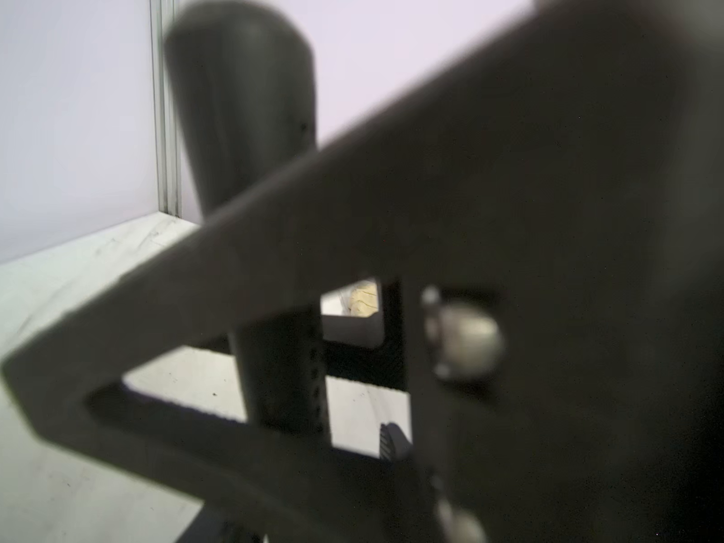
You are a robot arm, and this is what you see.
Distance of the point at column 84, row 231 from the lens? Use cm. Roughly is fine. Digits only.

44

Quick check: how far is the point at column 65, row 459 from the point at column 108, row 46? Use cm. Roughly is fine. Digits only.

51

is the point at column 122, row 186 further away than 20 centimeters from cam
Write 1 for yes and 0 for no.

1

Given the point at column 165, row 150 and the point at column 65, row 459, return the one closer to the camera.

point at column 65, row 459

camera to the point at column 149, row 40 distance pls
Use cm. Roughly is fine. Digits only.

47

